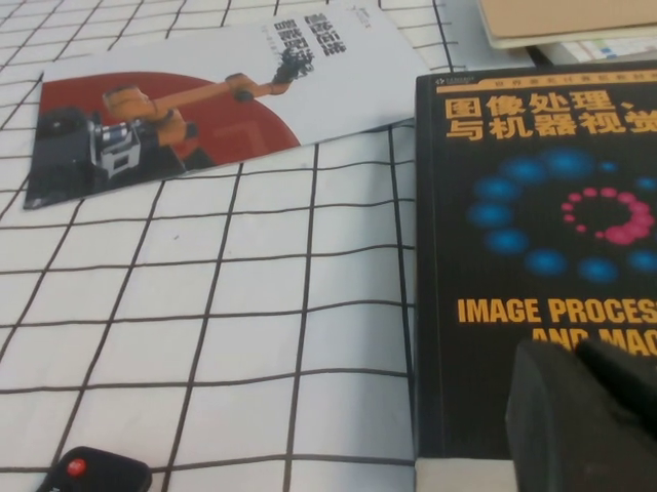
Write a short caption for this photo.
A dark textbook and a robot-arm brochure lie on a white grid-patterned surface.

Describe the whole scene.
A white surface with a dark grid pattern holds a black book with orange lettering on the right and a leaflet picturing an orange robot arm at the upper left. A black object with a red button is at the lower left, and part of a tan item shows in the upper right corner. A blurry dark shape, probably part of the gripper, covers the lower right.

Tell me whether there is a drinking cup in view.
No, there is no drinking cup in view.

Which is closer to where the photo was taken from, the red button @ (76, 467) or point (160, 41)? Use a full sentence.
Weighing the red button @ (76, 467) against point (160, 41) for camera distance, the nearer is the red button @ (76, 467).

